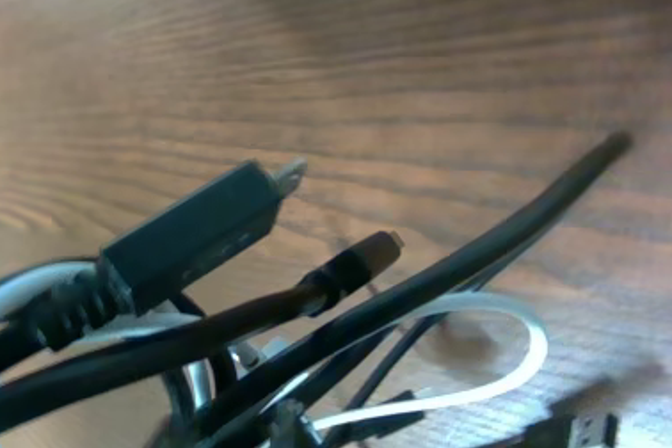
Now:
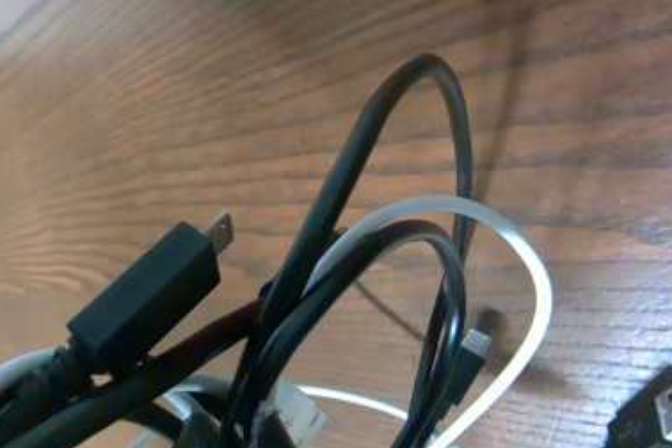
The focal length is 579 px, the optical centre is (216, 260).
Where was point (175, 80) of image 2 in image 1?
[189, 55]
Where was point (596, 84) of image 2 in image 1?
[563, 154]
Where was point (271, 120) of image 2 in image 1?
[275, 114]
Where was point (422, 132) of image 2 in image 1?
[413, 158]
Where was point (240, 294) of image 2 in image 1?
hidden
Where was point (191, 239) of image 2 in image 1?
moved
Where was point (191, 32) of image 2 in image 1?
[219, 16]
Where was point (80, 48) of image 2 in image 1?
out of view
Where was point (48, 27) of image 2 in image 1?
out of view
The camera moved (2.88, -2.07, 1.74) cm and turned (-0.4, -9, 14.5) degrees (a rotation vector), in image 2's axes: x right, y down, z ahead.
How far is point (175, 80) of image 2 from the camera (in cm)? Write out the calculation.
In image 1: (189, 55)
Lens distortion: small
Corrected for the turn = (189, 55) rotated by (0.4, 9, -14.5) degrees = (228, 53)
Disparity in x = 228 - 175 = 53 px
Pixels from centre = 228 - 216 = 12 px
Depth = (focal length * move right - pixels from centre * move ahead) / disparity = (579 * 2.88 - 12 * 1.74) / 53 = (1667.52 - 20.88) / 53 = 1646.64 / 53 = 31.1 cm
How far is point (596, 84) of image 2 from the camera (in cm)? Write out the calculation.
In image 1: (563, 154)
Lens distortion: small
Corrected for the turn = (563, 154) rotated by (0.4, 9, -14.5) degrees = (656, 32)
Disparity in x = 656 - 596 = 60 px
Pixels from centre = 656 - 216 = 440 px
Depth = (focal length * move right - pixels from centre * move ahead) / disparity = (579 * 2.88 - 440 * 1.74) / 60 = (1667.52 - 765.6) / 60 = 901.92 / 60 = 15.0 cm
